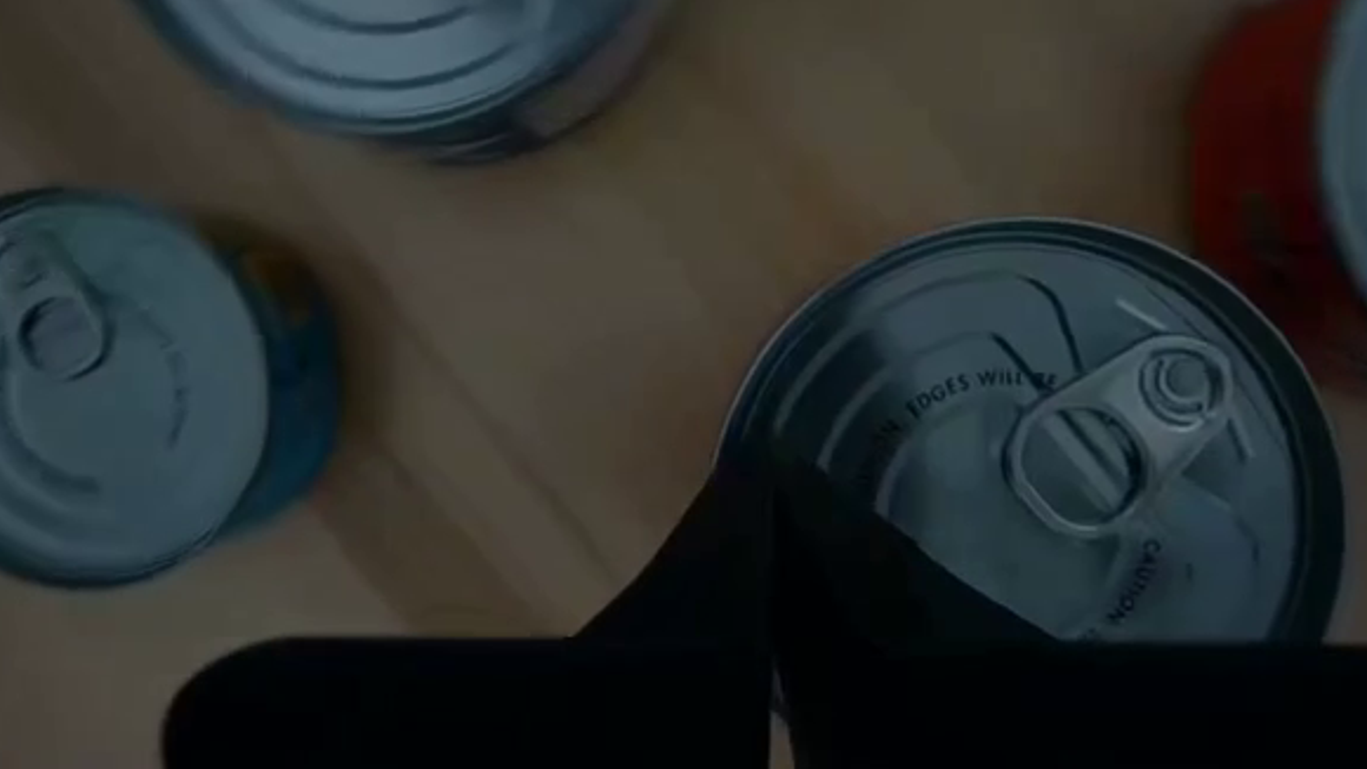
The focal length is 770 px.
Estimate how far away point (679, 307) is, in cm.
18.1
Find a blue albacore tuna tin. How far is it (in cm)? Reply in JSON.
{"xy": [133, 369], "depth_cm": 15.9}
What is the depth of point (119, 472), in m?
0.160
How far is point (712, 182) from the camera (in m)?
0.179
